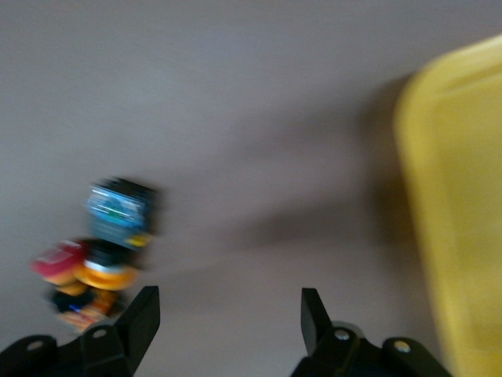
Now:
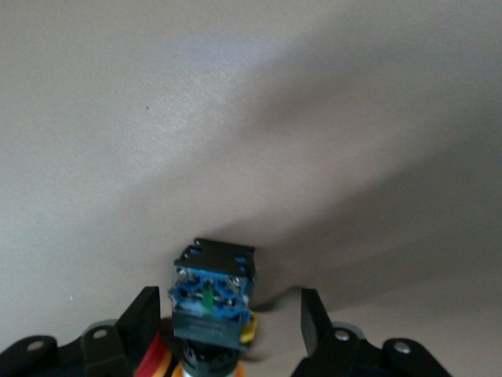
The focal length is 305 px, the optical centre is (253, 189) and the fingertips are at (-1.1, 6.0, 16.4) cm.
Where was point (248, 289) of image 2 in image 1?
[144, 212]
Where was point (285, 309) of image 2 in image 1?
[170, 236]
